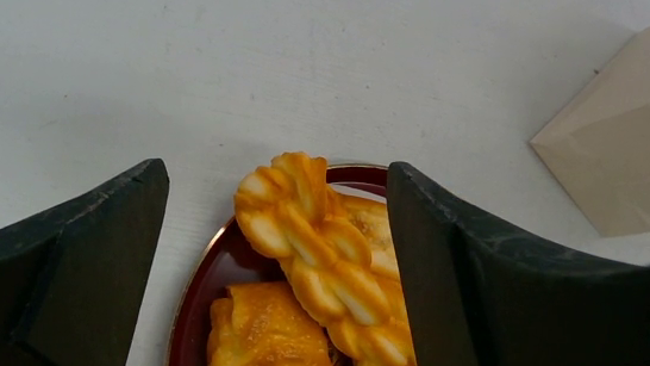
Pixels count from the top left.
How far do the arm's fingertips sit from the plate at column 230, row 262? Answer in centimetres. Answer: 21.9 cm in a straight line.
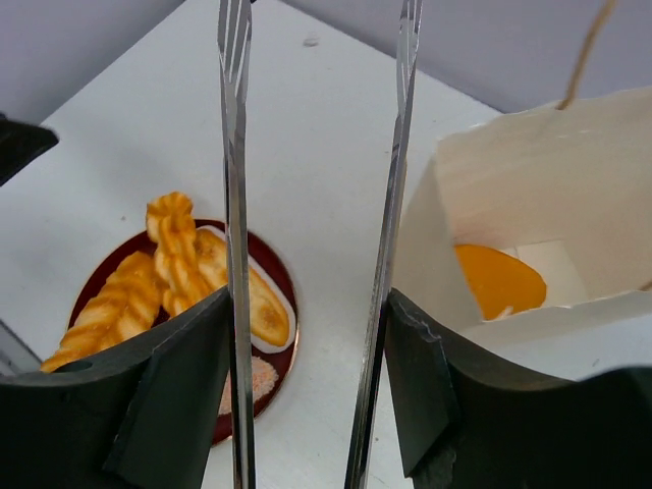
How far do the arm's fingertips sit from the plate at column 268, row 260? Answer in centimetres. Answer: 40.0 cm in a straight line.
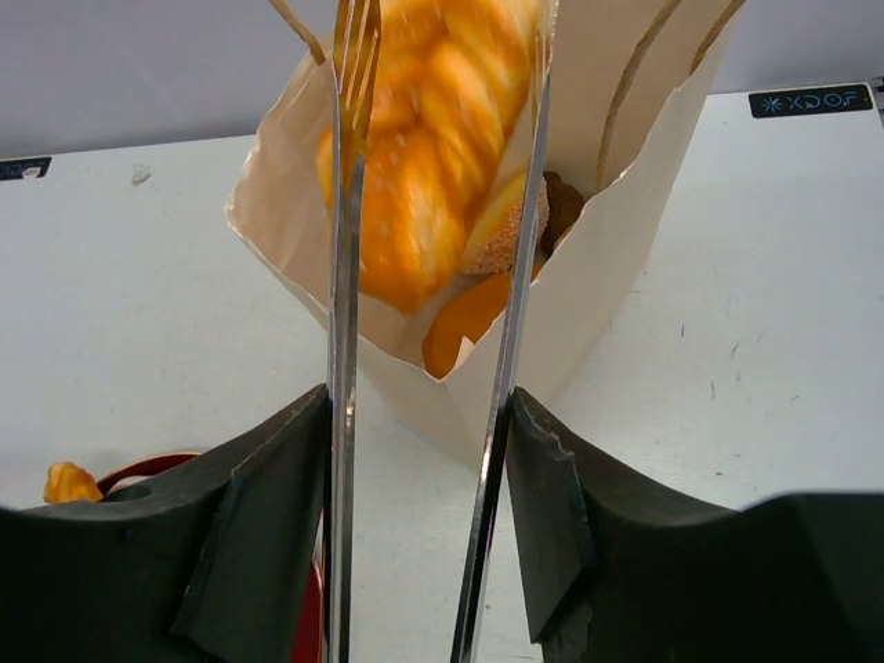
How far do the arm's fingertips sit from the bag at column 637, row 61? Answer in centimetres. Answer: 29.1 cm in a straight line.
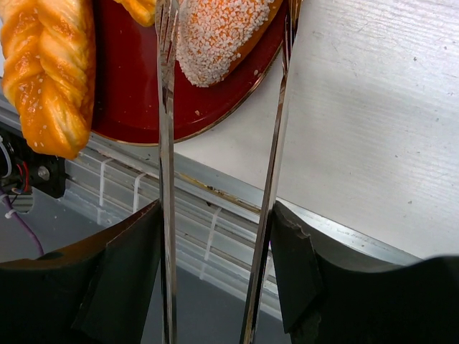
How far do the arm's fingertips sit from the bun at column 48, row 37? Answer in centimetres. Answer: 20.9 cm in a straight line.
